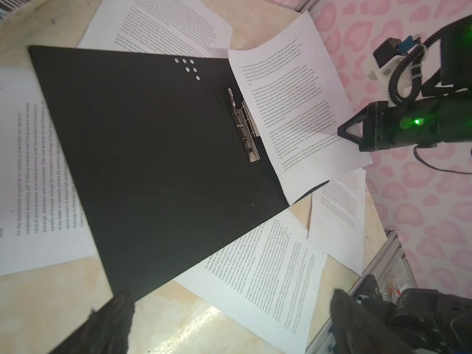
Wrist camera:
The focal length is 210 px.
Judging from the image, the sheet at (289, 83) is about 29.2cm long.
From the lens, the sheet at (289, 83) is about 42.3cm away.
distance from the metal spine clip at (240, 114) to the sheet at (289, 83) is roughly 12.5cm
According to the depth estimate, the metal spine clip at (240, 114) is 39.8cm from the camera.
